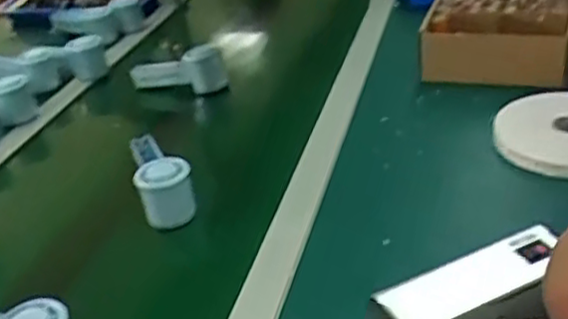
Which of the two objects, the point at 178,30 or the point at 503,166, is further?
the point at 178,30

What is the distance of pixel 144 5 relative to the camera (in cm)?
140.4

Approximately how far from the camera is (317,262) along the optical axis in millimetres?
1023

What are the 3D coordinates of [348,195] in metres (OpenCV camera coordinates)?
(0.086, 0.049, 0.928)

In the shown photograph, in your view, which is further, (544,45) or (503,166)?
(544,45)

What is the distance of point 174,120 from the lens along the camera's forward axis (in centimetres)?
114.3

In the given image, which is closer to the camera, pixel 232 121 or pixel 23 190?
pixel 23 190

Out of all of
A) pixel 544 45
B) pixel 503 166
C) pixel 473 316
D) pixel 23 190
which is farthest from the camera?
pixel 23 190

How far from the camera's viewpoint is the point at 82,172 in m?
1.021

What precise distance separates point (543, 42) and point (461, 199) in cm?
22.9

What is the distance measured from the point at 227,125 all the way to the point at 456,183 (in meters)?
0.443

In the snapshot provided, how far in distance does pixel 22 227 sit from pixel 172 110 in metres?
0.293

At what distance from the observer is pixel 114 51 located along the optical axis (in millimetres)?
1344

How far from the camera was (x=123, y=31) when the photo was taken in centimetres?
130.8

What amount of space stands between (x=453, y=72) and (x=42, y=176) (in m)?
0.655

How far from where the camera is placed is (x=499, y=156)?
31.29 inches

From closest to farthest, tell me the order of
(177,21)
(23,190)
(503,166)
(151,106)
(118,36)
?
(503,166) < (23,190) < (151,106) < (118,36) < (177,21)

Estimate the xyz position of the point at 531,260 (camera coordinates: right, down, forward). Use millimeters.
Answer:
(146, 59, 408)

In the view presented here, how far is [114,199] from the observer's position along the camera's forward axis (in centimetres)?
104.6

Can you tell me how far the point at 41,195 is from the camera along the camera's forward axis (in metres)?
1.028

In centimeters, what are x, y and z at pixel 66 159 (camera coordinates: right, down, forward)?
(-31.7, -0.1, 100.3)

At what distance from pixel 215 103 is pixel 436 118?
35.7cm

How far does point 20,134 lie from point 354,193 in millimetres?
493
